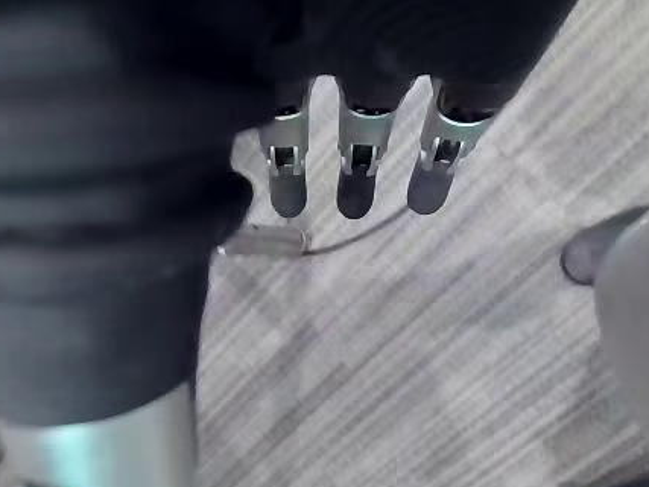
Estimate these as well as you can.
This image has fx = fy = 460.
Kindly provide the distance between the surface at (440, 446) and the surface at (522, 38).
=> Around 61.5 cm.
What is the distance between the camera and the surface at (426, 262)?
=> Around 61.7 cm.
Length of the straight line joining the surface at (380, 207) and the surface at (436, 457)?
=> approx 34.7 cm
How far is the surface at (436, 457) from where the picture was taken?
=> Its depth is about 61.4 cm.
